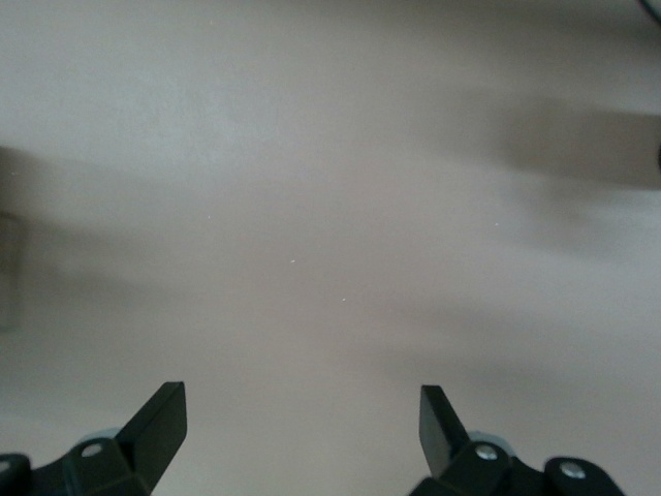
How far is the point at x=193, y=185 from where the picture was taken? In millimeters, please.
543
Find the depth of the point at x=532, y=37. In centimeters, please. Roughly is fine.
51
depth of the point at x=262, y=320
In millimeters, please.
566
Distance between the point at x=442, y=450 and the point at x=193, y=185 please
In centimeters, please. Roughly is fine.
50
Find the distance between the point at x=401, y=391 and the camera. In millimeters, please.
575
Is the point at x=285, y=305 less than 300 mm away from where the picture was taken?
No.
